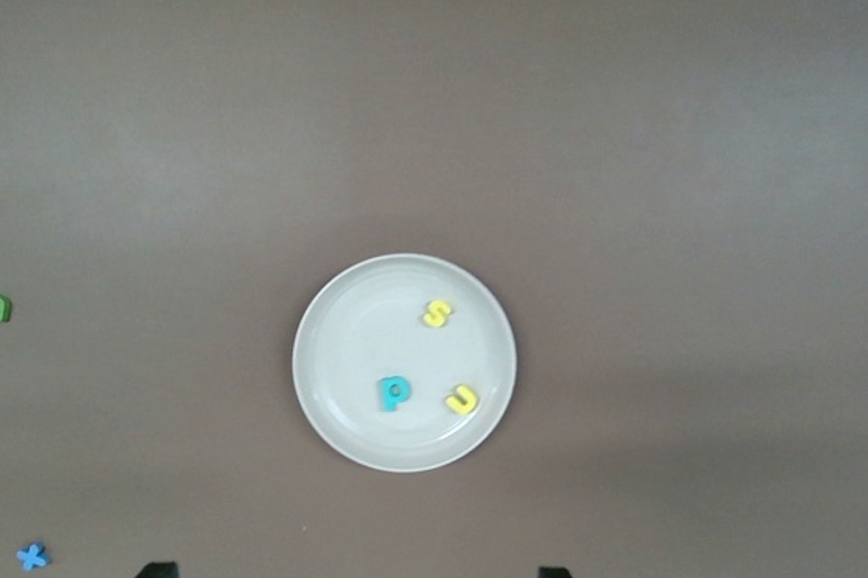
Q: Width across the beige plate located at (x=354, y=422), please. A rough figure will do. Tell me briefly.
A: Probably around 20cm.
